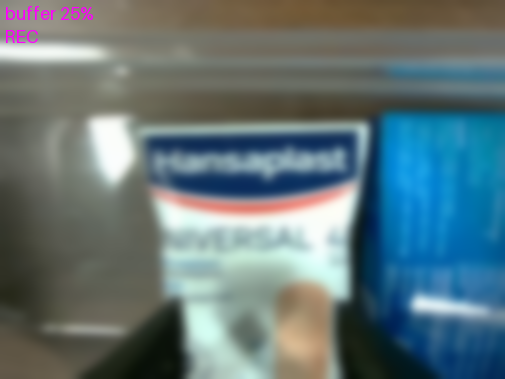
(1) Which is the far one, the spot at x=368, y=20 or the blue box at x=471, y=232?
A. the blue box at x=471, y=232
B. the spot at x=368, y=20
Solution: B
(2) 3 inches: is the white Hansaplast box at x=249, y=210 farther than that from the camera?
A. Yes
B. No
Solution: A
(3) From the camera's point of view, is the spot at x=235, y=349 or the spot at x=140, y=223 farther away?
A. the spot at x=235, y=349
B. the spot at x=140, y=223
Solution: B
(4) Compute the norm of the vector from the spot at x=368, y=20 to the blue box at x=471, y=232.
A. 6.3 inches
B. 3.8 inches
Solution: B
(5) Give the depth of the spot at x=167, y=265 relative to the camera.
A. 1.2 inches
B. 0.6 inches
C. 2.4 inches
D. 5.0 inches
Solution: D
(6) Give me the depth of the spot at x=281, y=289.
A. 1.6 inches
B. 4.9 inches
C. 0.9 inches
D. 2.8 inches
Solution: B
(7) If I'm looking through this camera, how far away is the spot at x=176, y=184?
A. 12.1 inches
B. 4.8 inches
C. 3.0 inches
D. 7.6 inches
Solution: B
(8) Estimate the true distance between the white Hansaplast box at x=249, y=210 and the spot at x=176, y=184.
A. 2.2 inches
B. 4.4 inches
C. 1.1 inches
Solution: C
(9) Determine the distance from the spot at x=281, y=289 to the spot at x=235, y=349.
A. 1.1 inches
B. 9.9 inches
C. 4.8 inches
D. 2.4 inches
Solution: A
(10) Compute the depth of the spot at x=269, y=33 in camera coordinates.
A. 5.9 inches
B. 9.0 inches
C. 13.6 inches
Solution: A
